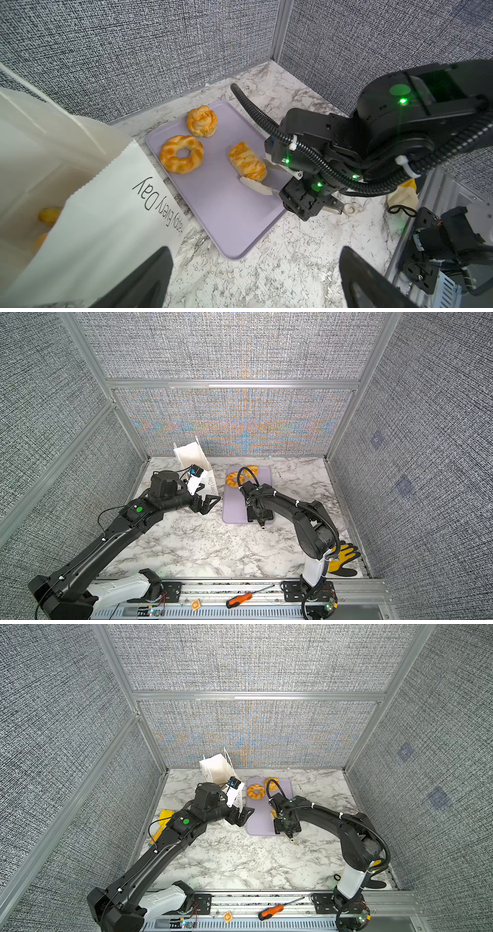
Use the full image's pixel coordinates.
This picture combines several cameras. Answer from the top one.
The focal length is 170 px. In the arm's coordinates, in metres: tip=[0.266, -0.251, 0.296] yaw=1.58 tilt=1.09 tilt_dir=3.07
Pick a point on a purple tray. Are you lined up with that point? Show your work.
Purple tray: pixel (229, 213)
Going straight down, the gripper lands at: (229, 279)
Error right in the image: about -0.008 m
Error up in the image: about 0.116 m
Image right, in the arm's axes = (cos(yaw), sin(yaw)) = (cos(1.58), sin(1.58)) = (-0.009, 1.000)
Image up, in the arm's axes = (-sin(yaw), cos(yaw)) = (-1.000, -0.009)
Move = error right * image right + error up * image up = -0.008 * (-0.009, 1.000) + 0.116 * (-1.000, -0.009) = (-0.116, -0.009) m
Target = tip + move = (0.266, -0.251) + (-0.116, -0.009) = (0.150, -0.260) m
Length of the move = sqrt((-0.116)^2 + (-0.009)^2) = 0.116 m
Lined up (within 0.02 m)? 0.116 >= 0.02, so no
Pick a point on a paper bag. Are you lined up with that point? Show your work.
Paper bag: pixel (106, 213)
Going straight down, the gripper lands at: (229, 279)
Error right in the image: about -0.113 m
Error up in the image: about 0.035 m
Image right, in the arm's axes = (cos(yaw), sin(yaw)) = (cos(1.58), sin(1.58)) = (-0.009, 1.000)
Image up, in the arm's axes = (-sin(yaw), cos(yaw)) = (-1.000, -0.009)
Move = error right * image right + error up * image up = -0.113 * (-0.009, 1.000) + 0.035 * (-1.000, -0.009) = (-0.034, -0.113) m
Target = tip + move = (0.266, -0.251) + (-0.034, -0.113) = (0.232, -0.364) m
Length of the move = sqrt((-0.034)^2 + (-0.113)^2) = 0.118 m
Lined up (within 0.02 m)? 0.118 >= 0.02, so no
